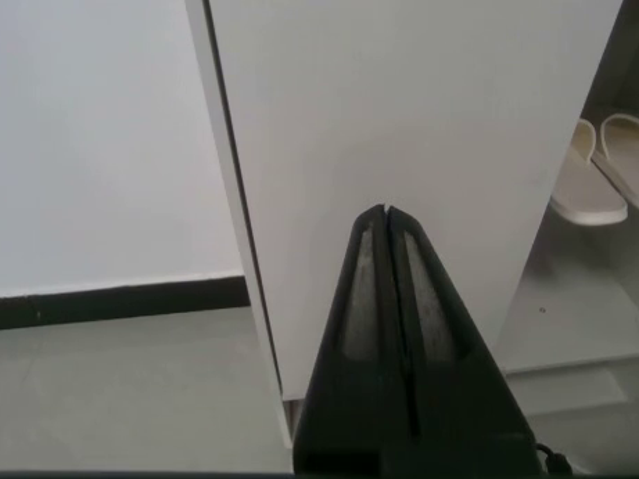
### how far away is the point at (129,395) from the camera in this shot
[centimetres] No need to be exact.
68 centimetres

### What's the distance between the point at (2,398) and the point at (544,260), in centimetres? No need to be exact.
81 centimetres

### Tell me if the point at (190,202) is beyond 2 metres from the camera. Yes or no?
no

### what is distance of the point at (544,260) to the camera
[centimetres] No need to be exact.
64 centimetres

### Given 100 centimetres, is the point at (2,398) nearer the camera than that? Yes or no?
yes

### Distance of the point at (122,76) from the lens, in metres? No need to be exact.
0.52 metres

